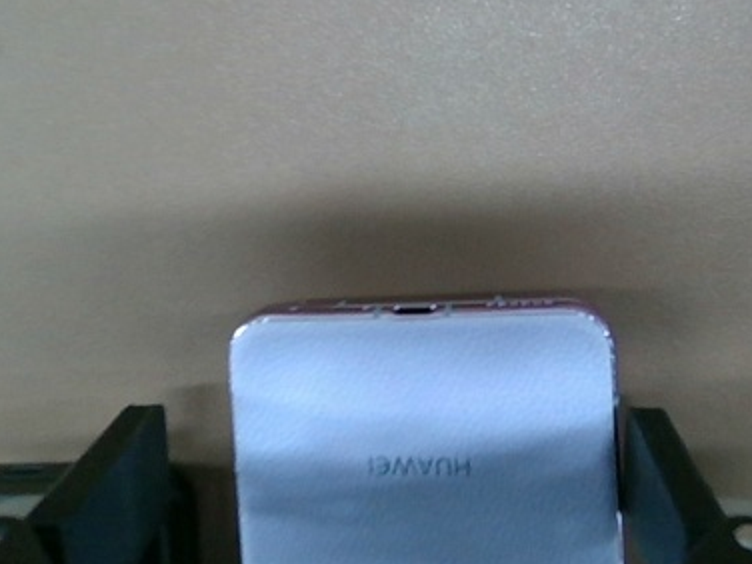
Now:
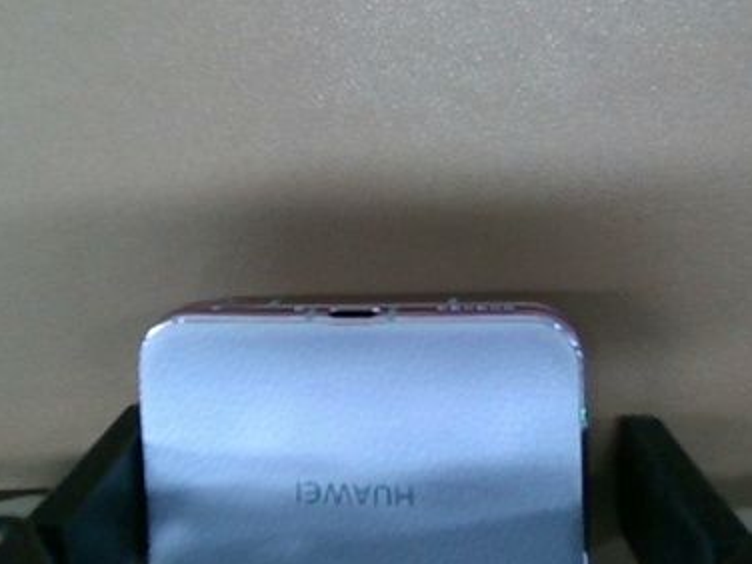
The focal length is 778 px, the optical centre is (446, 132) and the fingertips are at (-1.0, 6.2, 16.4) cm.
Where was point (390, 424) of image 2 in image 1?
[449, 405]
